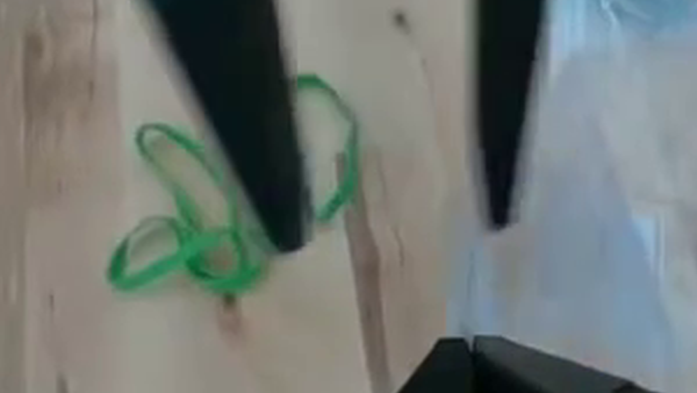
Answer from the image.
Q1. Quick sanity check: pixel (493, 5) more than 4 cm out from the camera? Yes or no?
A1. Yes.

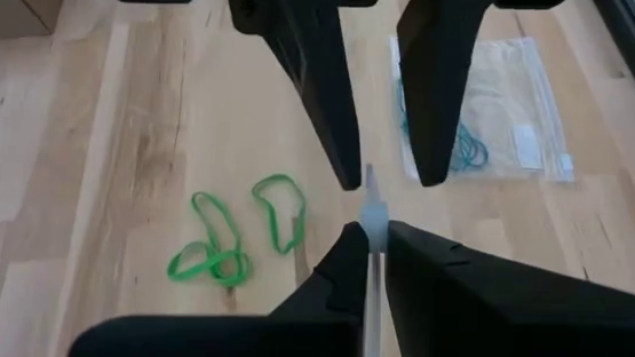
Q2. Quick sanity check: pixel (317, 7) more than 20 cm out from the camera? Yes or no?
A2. No.

